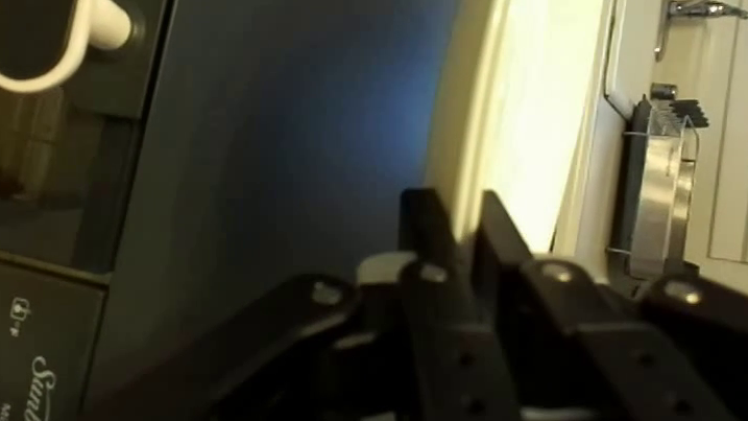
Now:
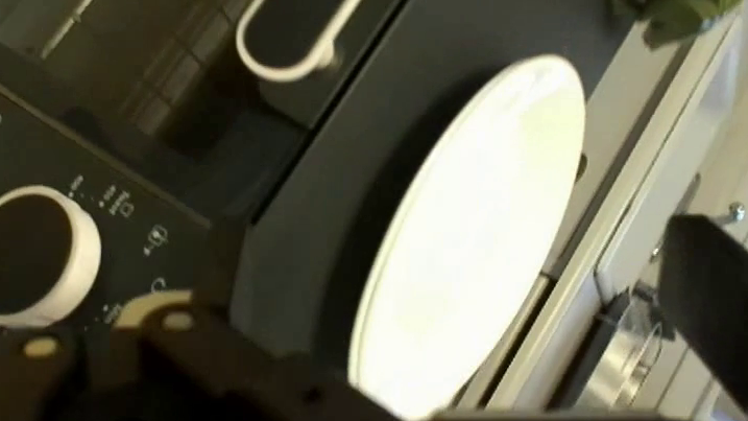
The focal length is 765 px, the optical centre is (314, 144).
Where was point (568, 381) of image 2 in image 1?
[621, 201]
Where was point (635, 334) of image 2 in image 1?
[668, 135]
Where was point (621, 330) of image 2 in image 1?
[652, 137]
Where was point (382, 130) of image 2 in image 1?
[235, 80]
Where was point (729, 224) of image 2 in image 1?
out of view
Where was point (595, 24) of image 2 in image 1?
out of view
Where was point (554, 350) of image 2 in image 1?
[596, 185]
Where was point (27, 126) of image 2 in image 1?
out of view
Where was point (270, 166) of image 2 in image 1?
[112, 180]
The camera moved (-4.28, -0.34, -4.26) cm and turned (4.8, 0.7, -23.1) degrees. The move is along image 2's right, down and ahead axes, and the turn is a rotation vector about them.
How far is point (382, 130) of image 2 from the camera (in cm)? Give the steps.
Match in image 1: (235, 80)
Lens distortion: small
Without the rotation = (235, 80) rotated by (-4.8, -0.7, 23.1) degrees = (245, 115)
Parallax in x = 245 - 382 = -137 px
Pixels from centre = 245 - 314 = -69 px
Depth = (focal length × move right - pixels from centre × move ahead) / parallax = (765 × (-4.28) - (-69) × (-4.26)) / (-137) = (-3274.2 - 293.94) / (-137) = -3568.14 / (-137) = 26.0 cm
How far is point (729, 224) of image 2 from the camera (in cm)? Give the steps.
Match in image 1: out of view, so can't triangulate
Depth by eye ≈ 187.4 cm
